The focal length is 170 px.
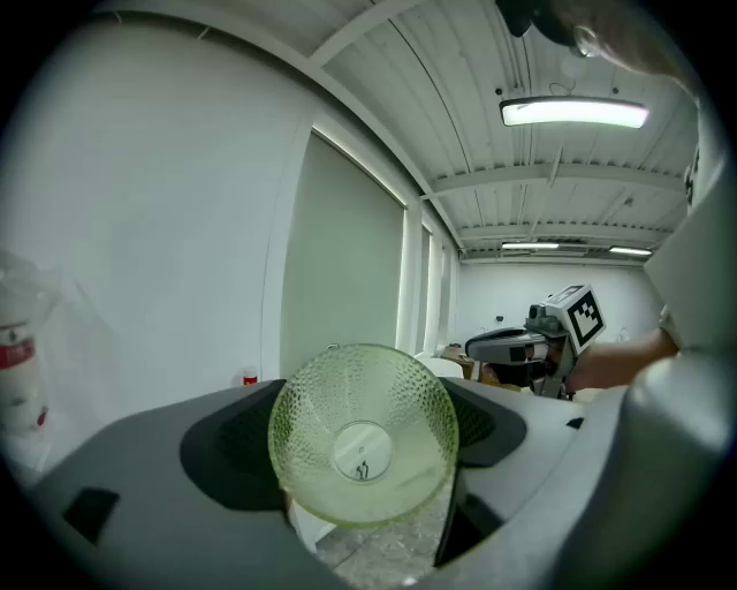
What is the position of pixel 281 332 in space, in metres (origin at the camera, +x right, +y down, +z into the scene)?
(-0.526, 0.224, 0.985)

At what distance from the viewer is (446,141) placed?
4.483 ft

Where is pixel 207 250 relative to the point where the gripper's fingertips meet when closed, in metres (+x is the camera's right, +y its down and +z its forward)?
(-0.652, -0.236, 0.432)

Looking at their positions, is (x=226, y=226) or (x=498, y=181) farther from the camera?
(x=498, y=181)

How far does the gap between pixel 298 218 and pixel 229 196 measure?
48.4 cm

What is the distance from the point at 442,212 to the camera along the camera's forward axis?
8.139 ft

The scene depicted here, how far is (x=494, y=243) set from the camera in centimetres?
376.1

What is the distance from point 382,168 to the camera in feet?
4.88

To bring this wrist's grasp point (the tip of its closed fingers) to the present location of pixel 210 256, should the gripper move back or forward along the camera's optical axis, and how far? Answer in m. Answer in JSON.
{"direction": "forward", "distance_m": 0.442}

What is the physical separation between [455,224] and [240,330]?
12.324 feet

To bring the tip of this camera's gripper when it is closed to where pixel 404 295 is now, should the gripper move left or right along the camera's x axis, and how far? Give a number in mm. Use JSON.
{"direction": "right", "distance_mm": 463}

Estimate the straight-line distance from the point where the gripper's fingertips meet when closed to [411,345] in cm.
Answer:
219.9

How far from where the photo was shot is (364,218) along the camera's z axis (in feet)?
5.11

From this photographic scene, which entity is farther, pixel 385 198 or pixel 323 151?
pixel 385 198

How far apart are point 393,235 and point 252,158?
5.307 feet

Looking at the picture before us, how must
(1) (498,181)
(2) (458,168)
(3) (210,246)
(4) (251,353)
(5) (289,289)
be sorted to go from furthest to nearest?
(2) (458,168) > (1) (498,181) > (5) (289,289) > (4) (251,353) > (3) (210,246)

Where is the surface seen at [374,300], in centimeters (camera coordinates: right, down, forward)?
(7.1, 4.5, 174.9)

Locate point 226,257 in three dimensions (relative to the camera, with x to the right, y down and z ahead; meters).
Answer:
(-0.595, -0.161, 0.604)

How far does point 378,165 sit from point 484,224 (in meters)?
2.73

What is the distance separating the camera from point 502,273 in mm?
3928

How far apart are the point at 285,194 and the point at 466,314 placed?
487.3cm

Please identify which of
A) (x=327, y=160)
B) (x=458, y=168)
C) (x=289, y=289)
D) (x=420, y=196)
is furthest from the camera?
(x=420, y=196)

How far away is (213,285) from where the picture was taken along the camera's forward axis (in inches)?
22.50

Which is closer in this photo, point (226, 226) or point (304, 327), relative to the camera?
point (226, 226)

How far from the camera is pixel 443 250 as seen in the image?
3.30m

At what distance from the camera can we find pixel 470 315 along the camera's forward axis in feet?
14.13

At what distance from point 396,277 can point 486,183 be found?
5.284ft
